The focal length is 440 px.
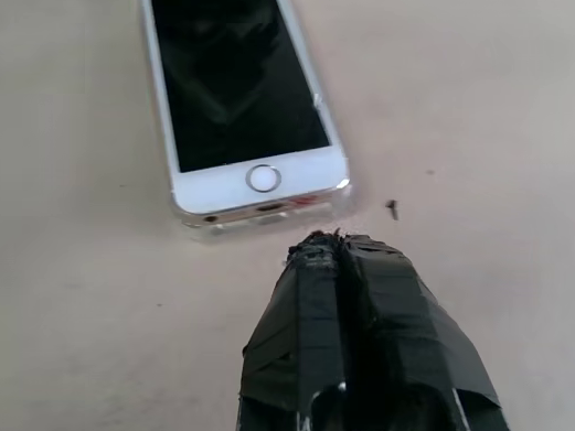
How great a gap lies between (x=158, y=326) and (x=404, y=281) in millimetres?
91

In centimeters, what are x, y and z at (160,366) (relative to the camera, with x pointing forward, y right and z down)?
(13.1, -3.8, 4.6)

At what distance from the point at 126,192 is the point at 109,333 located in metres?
0.049

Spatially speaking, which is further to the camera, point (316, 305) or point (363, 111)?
point (363, 111)

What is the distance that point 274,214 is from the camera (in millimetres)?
153

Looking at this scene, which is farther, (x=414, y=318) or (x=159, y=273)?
(x=159, y=273)

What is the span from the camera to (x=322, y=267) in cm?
7.6

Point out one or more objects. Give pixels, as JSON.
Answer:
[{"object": "clear plastic phone case", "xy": [190, 222]}]

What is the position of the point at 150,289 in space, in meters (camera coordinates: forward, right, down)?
(0.142, -0.044, 0.024)

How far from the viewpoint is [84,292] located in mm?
142

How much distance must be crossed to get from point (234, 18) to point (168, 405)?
0.148 m

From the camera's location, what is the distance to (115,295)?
14.1cm

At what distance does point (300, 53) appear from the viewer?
6.92 inches

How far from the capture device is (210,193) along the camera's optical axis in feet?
0.476

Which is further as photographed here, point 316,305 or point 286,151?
point 286,151

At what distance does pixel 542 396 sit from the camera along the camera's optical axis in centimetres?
13.3

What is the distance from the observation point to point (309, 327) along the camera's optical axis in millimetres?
63
